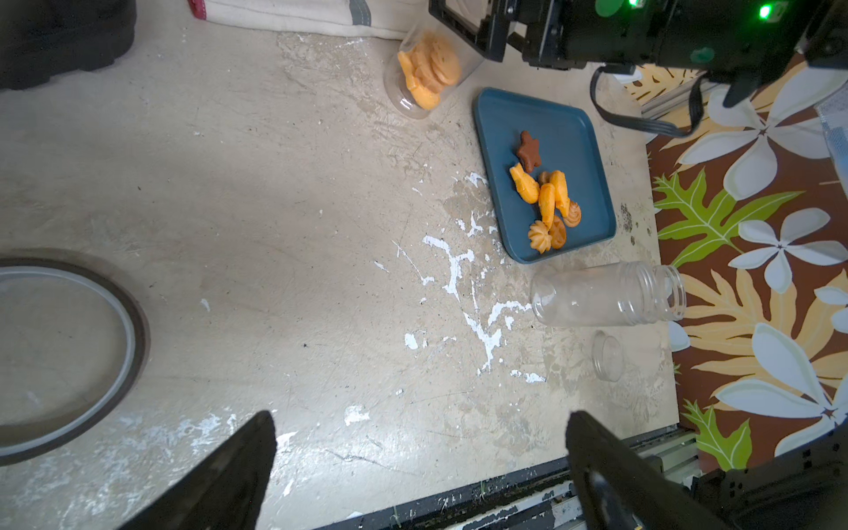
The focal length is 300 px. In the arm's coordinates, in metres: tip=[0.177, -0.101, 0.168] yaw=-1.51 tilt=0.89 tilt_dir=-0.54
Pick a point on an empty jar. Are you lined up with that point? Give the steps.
Empty jar: pixel (606, 294)
Spot straight below the gripper: (301, 375)
Error right in the picture ≈ 0.276 m
Error up in the picture ≈ 0.065 m
Picture right, in the arm's axes = (cos(yaw), sin(yaw)) = (cos(-1.51), sin(-1.51)) = (0.061, -0.998)
Picture up, in the arm's axes = (-sin(yaw), cos(yaw)) = (0.998, 0.061)
Move = error right × picture right + error up × picture up = 0.276 × (0.061, -0.998) + 0.065 × (0.998, 0.061) = (0.082, -0.271) m
New position = tip + move = (0.177, -0.101) + (0.082, -0.271) = (0.259, -0.372) m
Distance to move = √(0.082² + (-0.271)²) = 0.283 m
Lined up (within 0.02 m)? 0.283 ≥ 0.02, so no
